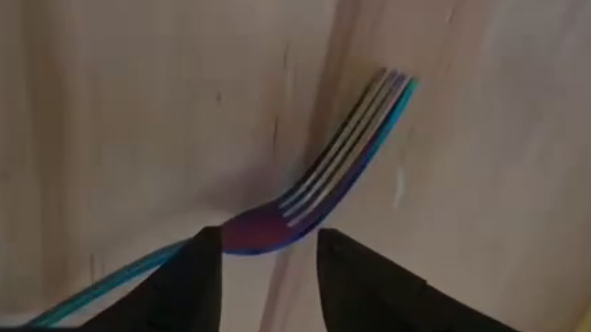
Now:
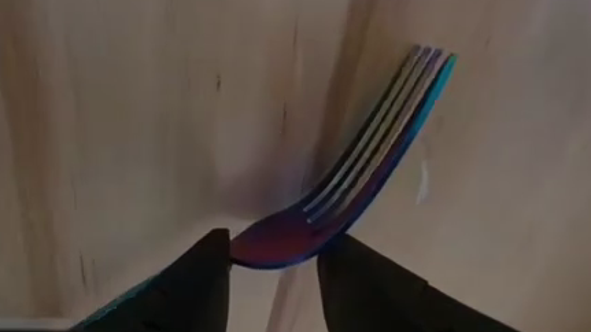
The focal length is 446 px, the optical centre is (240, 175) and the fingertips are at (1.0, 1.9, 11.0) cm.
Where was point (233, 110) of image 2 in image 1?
[231, 118]
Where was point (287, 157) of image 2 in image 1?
[279, 159]
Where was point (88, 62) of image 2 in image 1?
[106, 77]
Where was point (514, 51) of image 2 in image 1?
[468, 73]
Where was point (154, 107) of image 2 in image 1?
[161, 116]
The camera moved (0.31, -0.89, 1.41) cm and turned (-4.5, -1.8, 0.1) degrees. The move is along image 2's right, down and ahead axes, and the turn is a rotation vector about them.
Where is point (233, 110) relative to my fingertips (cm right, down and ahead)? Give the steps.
Same point in image 1: (231, 118)
Lens distortion: small
Corrected for the turn = (231, 118) rotated by (4.5, 1.8, -0.1) degrees = (245, 82)
Disparity in y = 82 − 110 = -28 px
Pixels from centre = 82 − 175 = -93 px
Depth = (focal length × move down − pixels from centre × move ahead) / disparity = (446 × (-0.89) − (-93) × 1.41) / (-28) = (-396.94 − (-131.13)) / (-28) = -265.81 / (-28) = 9.5 cm
Right of the camera = (x − centre x) × depth / focal length = (233 − 240) × 9.5 / 446 = -0.1 cm
Down from the camera = (y − centre y) × depth / focal length = (110 − 175) × 9.5 / 446 = -1.4 cm
Offset = (right, down, depth) − fingertips = (-0.1, -1.4, 9.5) − (1.0, 1.9, 11.0) = (-1.1, -3.3, -1.5) cm
Would the fingertips close on that exact spot? no
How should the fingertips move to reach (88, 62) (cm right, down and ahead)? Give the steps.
Same point in image 1: (106, 77)
Lens distortion: small
Corrected for the turn = (106, 77) rotated by (4.5, 1.8, -0.1) degrees = (118, 41)
Disparity in x = 118 − 88 = 30 px
Pixels from centre = 118 − 240 = -122 px
Depth = (focal length × move right − pixels from centre × move ahead) / disparity = (446 × 0.31 − (-122) × 1.41) / 30 = (138.26 − (-172.02)) / 30 = 310.28 / 30 = 10.3 cm
Right of the camera = (x − centre x) × depth / focal length = (88 − 240) × 10.3 / 446 = -3.5 cm
Down from the camera = (y − centre y) × depth / focal length = (62 − 175) × 10.3 / 446 = -2.6 cm
Offset = (right, down, depth) − fingertips = (-3.5, -2.6, 10.3) − (1.0, 1.9, 11.0) = (-4.5, -4.5, -0.7) cm
Would the fingertips close on that exact spot? no
